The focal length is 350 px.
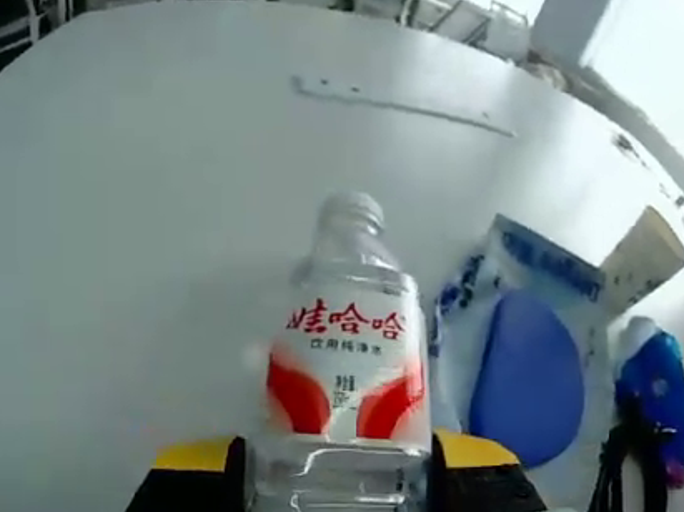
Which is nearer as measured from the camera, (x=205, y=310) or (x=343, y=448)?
(x=343, y=448)

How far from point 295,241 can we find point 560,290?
0.18m

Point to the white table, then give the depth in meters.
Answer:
(123, 196), 0.181 meters

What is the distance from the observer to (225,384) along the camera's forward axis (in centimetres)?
13.0

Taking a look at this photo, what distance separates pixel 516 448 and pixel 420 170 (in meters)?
0.21

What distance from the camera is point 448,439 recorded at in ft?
0.30

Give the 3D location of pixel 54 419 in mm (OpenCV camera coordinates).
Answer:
(-117, 63, 96)

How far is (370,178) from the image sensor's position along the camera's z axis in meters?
0.25

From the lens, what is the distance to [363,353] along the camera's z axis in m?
0.10

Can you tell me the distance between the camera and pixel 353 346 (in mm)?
96

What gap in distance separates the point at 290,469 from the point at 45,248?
0.17 m

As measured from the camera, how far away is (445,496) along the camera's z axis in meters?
0.07

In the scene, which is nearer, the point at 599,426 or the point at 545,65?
the point at 599,426

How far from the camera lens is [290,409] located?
85mm

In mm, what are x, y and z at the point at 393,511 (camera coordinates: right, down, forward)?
(15, 69, 78)

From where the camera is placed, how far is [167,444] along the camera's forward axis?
0.352 feet

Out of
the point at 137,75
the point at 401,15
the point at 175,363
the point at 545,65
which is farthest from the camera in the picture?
the point at 401,15

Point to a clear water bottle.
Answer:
(342,429)

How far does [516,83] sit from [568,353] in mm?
773

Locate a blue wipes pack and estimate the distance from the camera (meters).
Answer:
[520, 363], 0.163 meters
